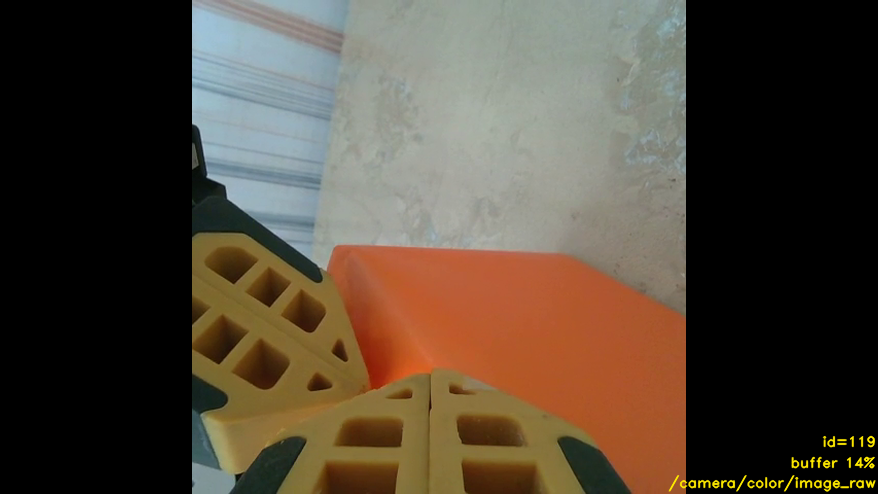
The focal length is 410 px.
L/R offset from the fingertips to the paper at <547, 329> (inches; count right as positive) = 1.5
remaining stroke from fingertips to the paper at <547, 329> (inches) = 1.7
